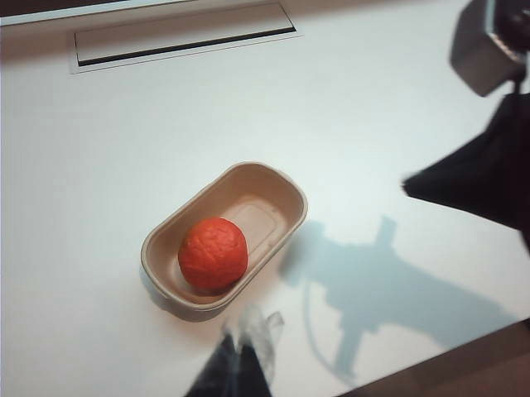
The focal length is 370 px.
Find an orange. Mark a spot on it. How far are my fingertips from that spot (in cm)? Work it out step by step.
Where the fingertips would meet: pixel (235, 350), depth ≈ 9.5 cm
Orange: pixel (212, 252), depth ≈ 36.4 cm
Ahead = object depth - fingertip depth = 36.4 - 9.5 = 26.9 cm
Right of the fingertips ≈ -4.9 cm
Down from the fingertips ≈ 1.4 cm
Total distance = sqrt(ahead^2 + right^2 + down^2) = sqrt(26.9^2 + (-4.9)^2 + 1.4^2) = 27.4 cm
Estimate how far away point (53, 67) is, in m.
0.601
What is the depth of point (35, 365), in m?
0.368
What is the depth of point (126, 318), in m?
0.398
